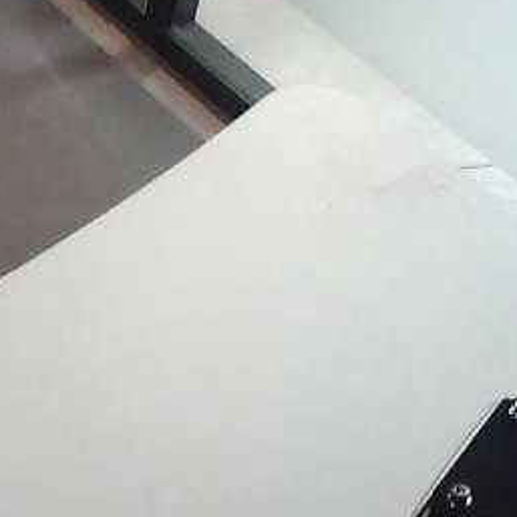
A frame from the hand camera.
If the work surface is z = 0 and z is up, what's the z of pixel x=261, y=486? Its height is 0 mm.
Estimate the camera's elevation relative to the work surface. The camera is at 334 mm.
